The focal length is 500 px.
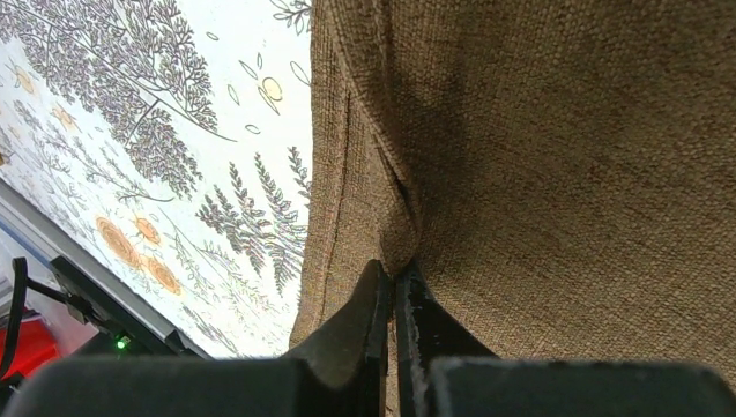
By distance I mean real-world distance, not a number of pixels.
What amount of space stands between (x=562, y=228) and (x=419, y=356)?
0.054 m

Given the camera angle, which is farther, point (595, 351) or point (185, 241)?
point (185, 241)

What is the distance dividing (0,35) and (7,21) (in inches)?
0.72

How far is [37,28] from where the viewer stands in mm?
214

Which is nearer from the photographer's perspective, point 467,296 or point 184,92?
point 467,296

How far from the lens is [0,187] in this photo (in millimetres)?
417

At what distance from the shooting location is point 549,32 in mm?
89

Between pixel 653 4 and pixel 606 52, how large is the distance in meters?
0.011

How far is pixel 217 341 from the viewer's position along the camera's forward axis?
12.28 inches

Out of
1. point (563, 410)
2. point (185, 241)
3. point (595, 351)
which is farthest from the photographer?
point (185, 241)

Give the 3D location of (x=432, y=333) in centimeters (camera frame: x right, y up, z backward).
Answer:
(1.1, -2.2, -8.8)

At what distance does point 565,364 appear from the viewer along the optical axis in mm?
33

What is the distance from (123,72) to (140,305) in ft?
0.745

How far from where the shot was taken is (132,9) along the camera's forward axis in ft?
0.546

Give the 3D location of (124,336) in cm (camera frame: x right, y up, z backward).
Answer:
(-18.7, -9.8, -39.3)

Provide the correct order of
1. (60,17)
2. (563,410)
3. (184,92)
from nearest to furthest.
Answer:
(563,410), (184,92), (60,17)

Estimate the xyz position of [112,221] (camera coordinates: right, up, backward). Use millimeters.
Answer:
(-149, -7, -300)

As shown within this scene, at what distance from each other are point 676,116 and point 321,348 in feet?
0.239

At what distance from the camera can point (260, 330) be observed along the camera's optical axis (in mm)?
261

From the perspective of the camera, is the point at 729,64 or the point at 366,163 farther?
the point at 366,163

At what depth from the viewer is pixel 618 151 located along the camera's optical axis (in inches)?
3.71

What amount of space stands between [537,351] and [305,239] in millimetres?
87

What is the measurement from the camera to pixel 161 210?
0.248 m
